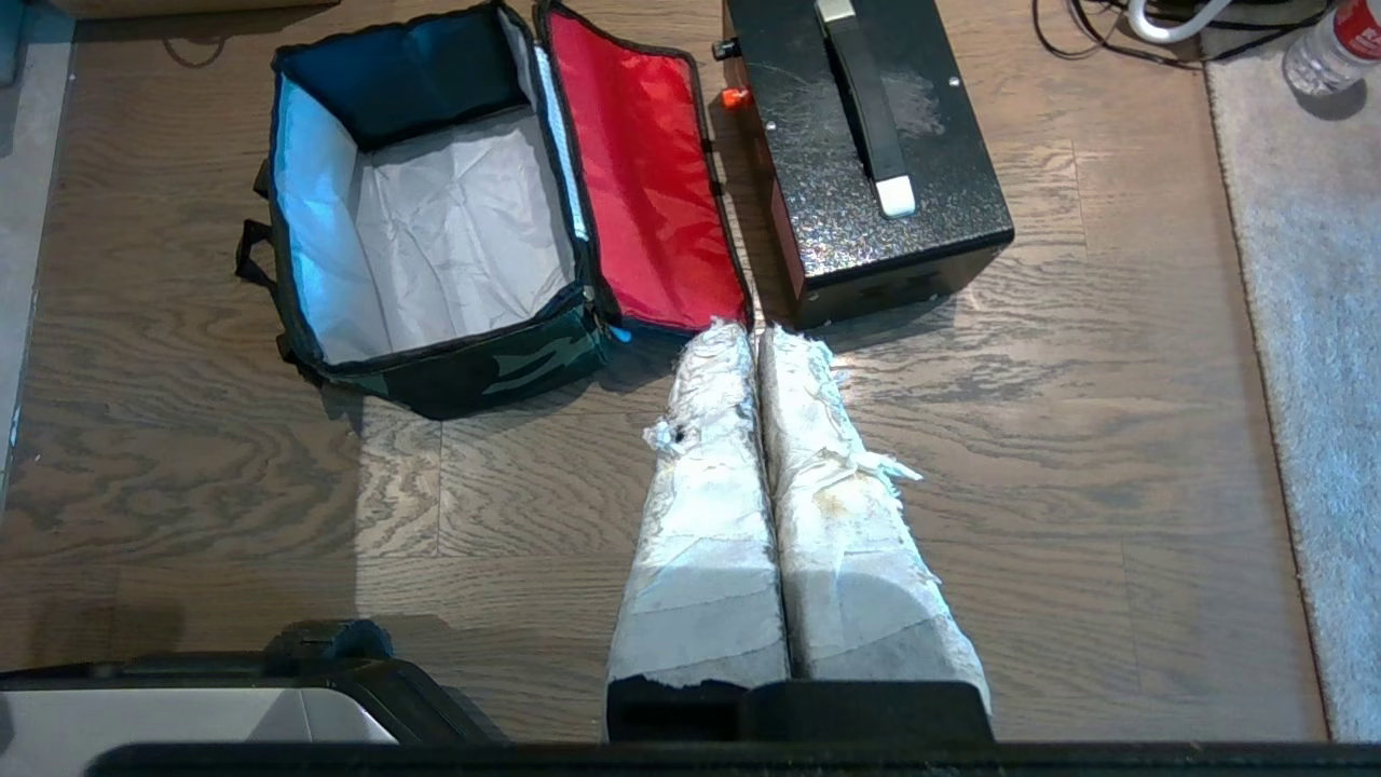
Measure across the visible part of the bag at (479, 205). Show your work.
Actual span ≈ 47.1 cm
Edges: (236, 263), (710, 151)
Span in pixels = √((710 − 236)² + (263 − 151)²) = 487 px
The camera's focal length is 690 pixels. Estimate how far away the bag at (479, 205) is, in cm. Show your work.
Distance = focal length × actual span / span in pixels = 690 × 47.1 / 487 = 66.7 cm
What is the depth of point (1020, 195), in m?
0.64
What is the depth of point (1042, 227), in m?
0.63
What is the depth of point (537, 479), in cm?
61.5
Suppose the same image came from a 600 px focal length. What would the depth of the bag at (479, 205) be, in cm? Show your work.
Distance = focal length × actual span / span in pixels = 600 × 47.1 / 487 = 58.0 cm
